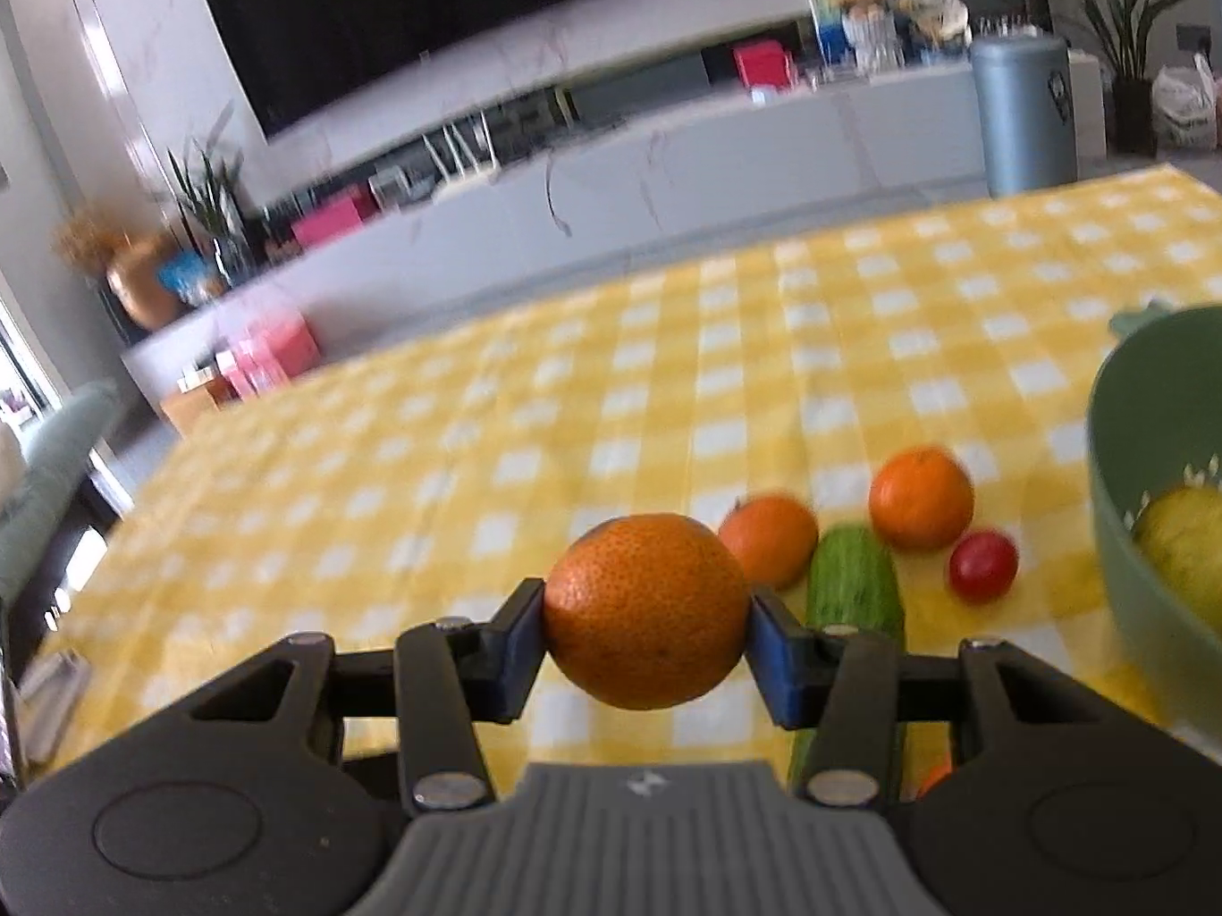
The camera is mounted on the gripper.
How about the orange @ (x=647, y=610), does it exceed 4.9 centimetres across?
No
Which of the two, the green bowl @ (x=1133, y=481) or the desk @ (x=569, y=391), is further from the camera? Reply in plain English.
The desk, it's more distant.
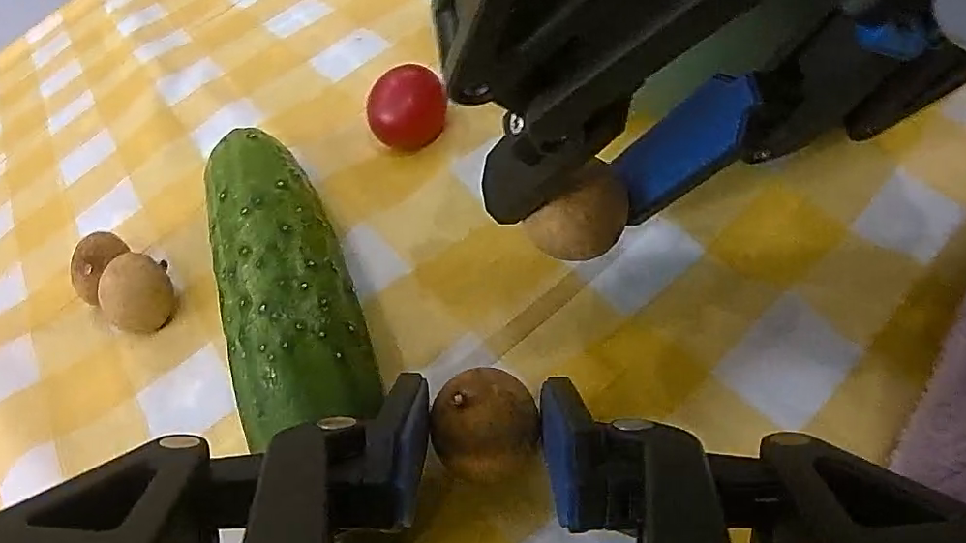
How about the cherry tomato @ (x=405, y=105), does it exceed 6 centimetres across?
No
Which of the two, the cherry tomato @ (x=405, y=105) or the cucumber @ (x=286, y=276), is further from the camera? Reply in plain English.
The cherry tomato, it's more distant.
